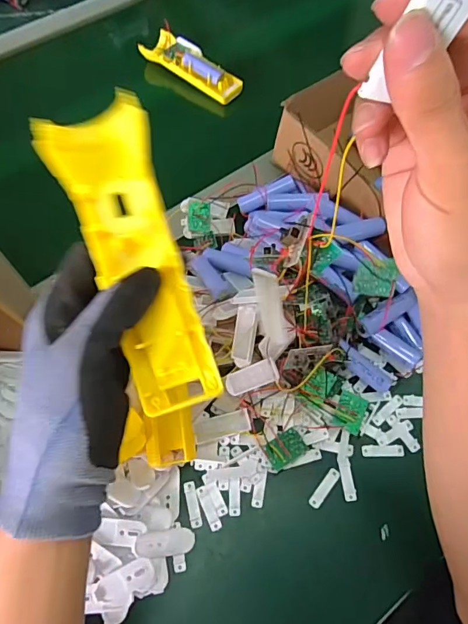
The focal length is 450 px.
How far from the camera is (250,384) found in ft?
1.305

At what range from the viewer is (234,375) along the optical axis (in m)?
0.409

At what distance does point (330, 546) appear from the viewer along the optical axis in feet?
1.261

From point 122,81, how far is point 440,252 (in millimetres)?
934

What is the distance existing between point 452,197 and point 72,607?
278mm

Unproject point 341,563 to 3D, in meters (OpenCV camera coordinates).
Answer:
(0.089, 0.210, 0.379)

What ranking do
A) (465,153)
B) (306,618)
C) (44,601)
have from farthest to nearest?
1. (306,618)
2. (44,601)
3. (465,153)

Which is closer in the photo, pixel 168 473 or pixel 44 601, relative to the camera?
pixel 44 601

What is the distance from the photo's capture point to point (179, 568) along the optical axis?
371 mm

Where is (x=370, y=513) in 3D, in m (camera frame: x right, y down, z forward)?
(0.117, 0.173, 0.390)

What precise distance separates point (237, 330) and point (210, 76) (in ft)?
1.279

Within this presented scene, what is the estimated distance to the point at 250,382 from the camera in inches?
15.65

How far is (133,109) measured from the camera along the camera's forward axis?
0.233 meters

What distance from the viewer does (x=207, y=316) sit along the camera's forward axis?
0.424 metres

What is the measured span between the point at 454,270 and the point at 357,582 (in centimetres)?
30.2

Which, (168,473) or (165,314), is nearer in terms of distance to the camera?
(165,314)

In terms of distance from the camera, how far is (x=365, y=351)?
45.3cm

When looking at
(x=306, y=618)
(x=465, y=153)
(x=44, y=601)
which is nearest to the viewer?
(x=465, y=153)

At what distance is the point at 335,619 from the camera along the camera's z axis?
363 mm

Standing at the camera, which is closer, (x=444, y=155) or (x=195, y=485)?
(x=444, y=155)

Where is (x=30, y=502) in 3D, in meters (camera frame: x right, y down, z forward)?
(-0.092, 0.087, 0.207)

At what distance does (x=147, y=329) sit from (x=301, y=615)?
0.928 feet

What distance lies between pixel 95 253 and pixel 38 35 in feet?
2.025
